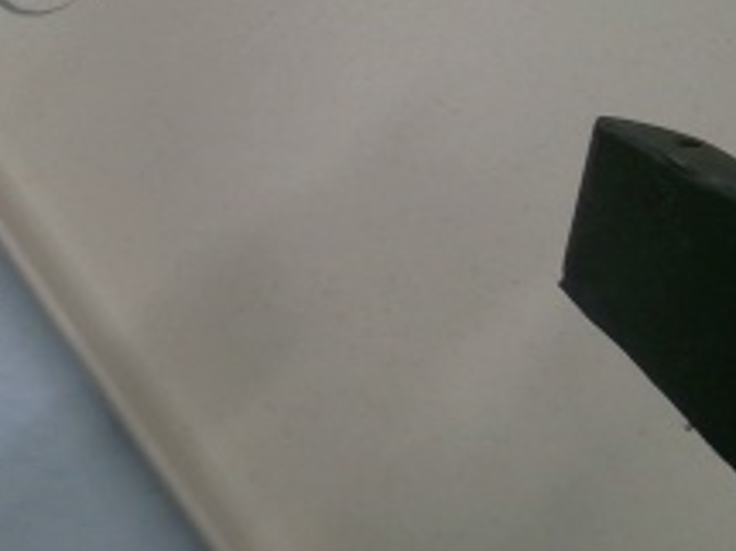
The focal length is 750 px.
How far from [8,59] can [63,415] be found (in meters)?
0.080

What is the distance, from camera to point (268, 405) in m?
0.145

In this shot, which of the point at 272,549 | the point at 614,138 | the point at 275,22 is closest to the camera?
the point at 614,138

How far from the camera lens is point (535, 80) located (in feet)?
0.567

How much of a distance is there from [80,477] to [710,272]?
0.362 ft

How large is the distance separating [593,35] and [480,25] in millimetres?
26

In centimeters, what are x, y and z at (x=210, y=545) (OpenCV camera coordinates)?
(-2.7, 4.6, 12.7)

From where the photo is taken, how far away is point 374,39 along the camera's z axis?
169 mm

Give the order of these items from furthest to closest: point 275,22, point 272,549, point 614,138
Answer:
point 275,22, point 272,549, point 614,138

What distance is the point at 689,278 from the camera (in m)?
0.088

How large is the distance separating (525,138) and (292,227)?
0.055m

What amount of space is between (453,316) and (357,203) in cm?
3.0

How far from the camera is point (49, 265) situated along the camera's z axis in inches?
5.66

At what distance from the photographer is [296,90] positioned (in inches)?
6.42

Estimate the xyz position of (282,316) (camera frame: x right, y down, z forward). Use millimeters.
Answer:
(-18, 8, 150)

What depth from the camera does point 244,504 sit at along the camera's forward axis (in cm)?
14.0

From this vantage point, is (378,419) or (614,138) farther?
(378,419)

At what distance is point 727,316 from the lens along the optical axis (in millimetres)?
84

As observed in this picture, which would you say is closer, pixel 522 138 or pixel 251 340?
pixel 251 340

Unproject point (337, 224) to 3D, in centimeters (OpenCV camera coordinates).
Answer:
(-0.7, -1.1, 15.7)

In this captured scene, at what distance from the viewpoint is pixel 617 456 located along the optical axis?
0.505ft

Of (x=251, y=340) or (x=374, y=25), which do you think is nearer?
(x=251, y=340)

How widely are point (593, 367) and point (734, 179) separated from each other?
78 millimetres
